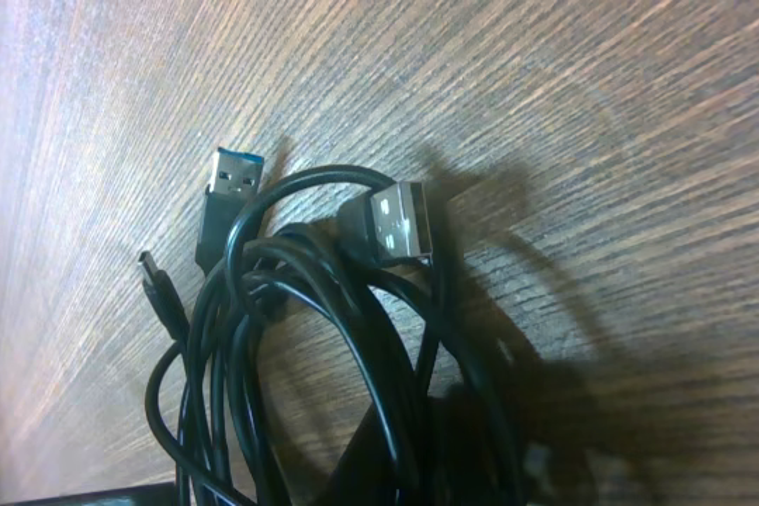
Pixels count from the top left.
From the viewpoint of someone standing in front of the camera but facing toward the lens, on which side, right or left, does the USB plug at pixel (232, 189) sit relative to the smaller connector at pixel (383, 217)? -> Right
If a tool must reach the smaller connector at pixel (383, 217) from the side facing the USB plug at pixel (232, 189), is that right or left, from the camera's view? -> Left
